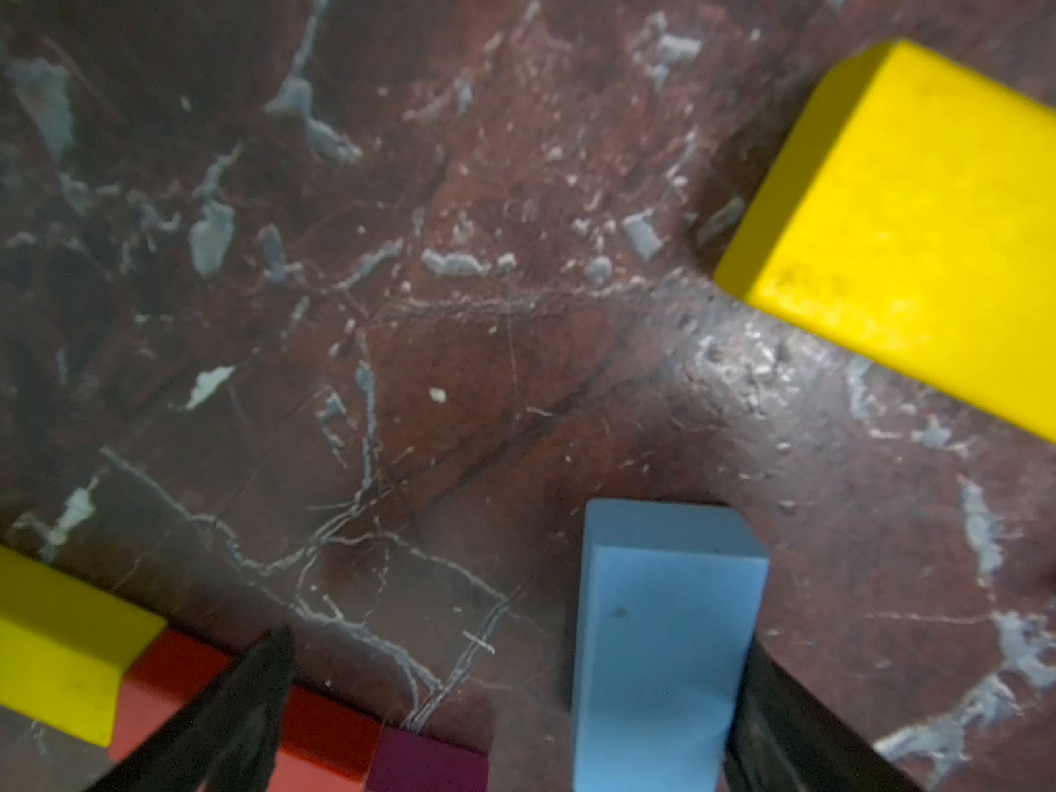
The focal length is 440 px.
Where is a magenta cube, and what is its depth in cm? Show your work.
Position in the image: (418, 763)
Endpoints: (374, 759), (486, 759)
Span in the image = 486 - 374 = 112 px
True span ~ 2.9 cm
Depth = focal length * true span / span in the image = 440 * 2.9 / 112 = 11.4 cm
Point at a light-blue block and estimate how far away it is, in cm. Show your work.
Position in the image: (673, 559)
Endpoints: (576, 644), (746, 655)
Span in the image = sqrt((746 - 576)**2 + (655 - 644)**2) = 170 px
True span ~ 3.0 cm
Depth = focal length * true span / span in the image = 440 * 3.0 / 170 = 7.8 cm
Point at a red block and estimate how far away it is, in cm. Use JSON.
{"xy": [330, 740], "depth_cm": 10.8}
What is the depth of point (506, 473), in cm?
8.9
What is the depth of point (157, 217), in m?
0.08
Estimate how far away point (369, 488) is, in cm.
9.3
